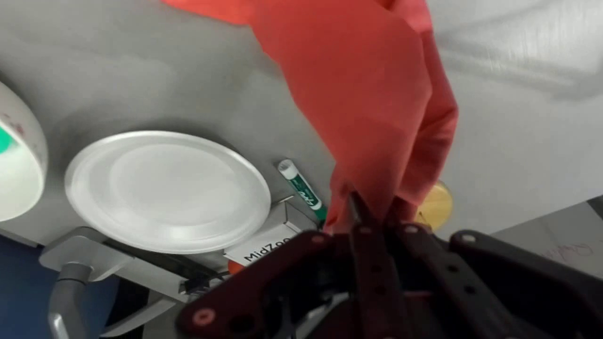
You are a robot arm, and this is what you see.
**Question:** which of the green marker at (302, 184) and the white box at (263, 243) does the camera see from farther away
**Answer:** The white box

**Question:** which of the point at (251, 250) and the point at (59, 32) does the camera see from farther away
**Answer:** The point at (251, 250)

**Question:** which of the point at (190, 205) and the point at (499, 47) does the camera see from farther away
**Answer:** The point at (190, 205)

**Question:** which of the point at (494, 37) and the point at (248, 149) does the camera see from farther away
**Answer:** The point at (248, 149)

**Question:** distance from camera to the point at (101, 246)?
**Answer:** 18.6 in

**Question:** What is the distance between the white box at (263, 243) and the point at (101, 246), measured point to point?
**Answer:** 8.6 in

